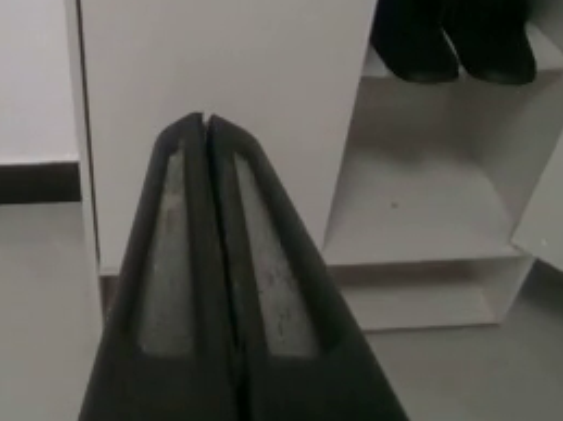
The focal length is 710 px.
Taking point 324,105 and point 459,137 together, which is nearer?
point 324,105

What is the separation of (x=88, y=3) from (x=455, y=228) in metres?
0.51

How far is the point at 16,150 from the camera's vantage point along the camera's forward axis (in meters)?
0.91

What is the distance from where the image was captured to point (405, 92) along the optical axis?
99.2 cm

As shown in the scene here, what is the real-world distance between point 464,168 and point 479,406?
0.28 metres

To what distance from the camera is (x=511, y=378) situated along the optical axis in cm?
89.8

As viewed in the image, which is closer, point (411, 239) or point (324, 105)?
point (324, 105)

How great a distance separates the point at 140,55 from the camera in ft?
1.80

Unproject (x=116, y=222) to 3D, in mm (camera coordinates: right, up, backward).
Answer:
(-157, -12, -663)

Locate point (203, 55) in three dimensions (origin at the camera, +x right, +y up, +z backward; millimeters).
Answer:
(-64, 124, -564)

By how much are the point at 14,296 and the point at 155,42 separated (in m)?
0.46

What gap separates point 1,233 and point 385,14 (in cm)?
56.3

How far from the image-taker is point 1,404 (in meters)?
0.76

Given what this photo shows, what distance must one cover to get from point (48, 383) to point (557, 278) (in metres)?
0.67

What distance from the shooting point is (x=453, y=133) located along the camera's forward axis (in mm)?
968

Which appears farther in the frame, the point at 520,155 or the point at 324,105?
the point at 520,155

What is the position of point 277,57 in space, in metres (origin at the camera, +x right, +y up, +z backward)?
(-0.006, 0.125, -0.586)

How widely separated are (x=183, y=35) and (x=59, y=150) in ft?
1.46

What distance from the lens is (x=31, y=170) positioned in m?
0.93

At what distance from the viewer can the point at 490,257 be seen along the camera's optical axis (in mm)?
835

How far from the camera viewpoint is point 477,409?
862mm
